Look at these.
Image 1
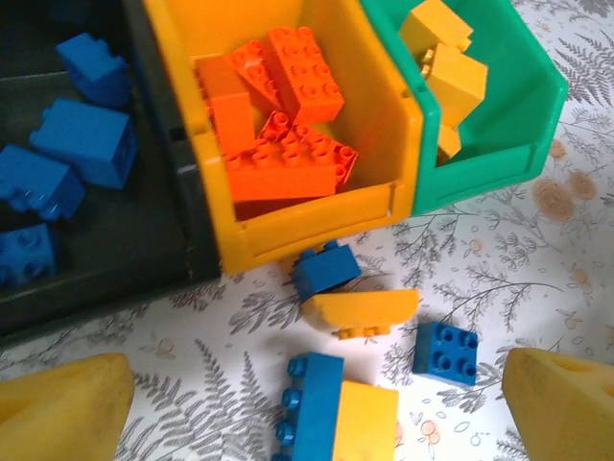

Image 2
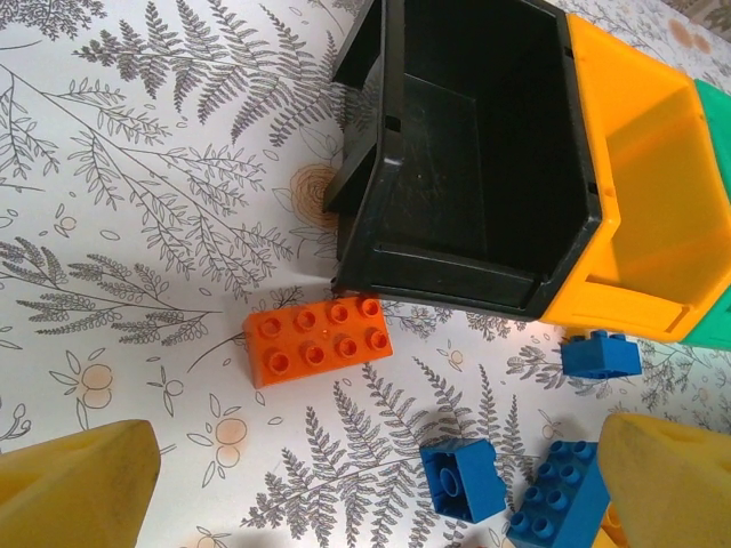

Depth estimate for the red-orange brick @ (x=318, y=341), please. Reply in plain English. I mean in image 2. From the look of it, the red-orange brick @ (x=318, y=341) is 0.199 meters from the camera.
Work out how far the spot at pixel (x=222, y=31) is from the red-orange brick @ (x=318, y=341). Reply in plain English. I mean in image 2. In the real scene, the spot at pixel (x=222, y=31) and the red-orange brick @ (x=318, y=341) are separated by 0.188 meters, point to point.
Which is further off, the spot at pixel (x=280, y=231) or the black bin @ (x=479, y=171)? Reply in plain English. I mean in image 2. Seen from the camera, of the spot at pixel (x=280, y=231) and the black bin @ (x=479, y=171) the further one is the black bin @ (x=479, y=171).
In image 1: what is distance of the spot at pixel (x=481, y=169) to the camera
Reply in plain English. The spot at pixel (x=481, y=169) is at a depth of 0.247 meters.
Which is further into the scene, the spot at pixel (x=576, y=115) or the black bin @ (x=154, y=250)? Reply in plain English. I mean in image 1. Between the black bin @ (x=154, y=250) and the spot at pixel (x=576, y=115), the one that lies farther from the camera is the spot at pixel (x=576, y=115).
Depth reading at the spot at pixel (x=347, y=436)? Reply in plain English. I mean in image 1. The camera's distance to the spot at pixel (x=347, y=436) comes out to 0.181 meters.
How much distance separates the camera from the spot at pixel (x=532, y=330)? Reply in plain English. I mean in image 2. The photo places the spot at pixel (x=532, y=330) at a depth of 0.281 meters.
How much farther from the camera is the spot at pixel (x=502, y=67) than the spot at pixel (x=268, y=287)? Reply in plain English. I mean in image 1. The spot at pixel (x=502, y=67) is farther from the camera than the spot at pixel (x=268, y=287) by 0.042 meters.
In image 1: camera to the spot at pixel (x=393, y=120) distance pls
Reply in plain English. Along the camera's viewing axis, the spot at pixel (x=393, y=120) is 0.210 meters out.
